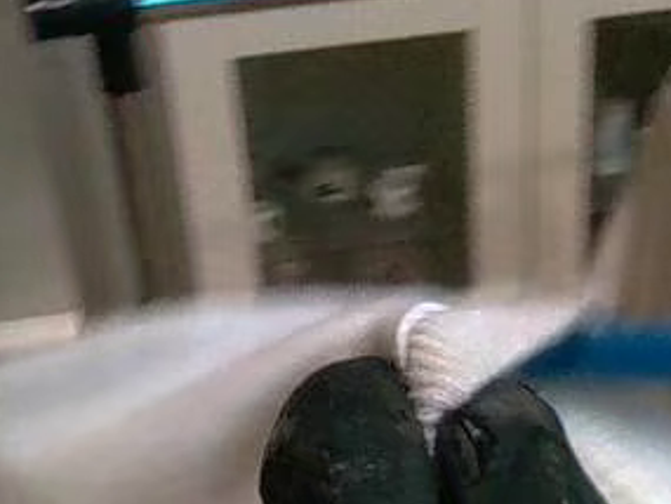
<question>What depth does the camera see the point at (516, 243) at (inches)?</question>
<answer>about 39.3in</answer>
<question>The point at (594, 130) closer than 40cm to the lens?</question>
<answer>no</answer>
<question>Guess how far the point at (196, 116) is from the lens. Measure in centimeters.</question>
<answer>about 89.3cm</answer>
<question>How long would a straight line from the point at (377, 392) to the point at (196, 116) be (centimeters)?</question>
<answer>about 83.1cm</answer>
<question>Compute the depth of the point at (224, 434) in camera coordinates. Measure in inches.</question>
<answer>about 4.7in</answer>
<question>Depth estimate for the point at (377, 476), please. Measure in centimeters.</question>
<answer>about 7.1cm</answer>
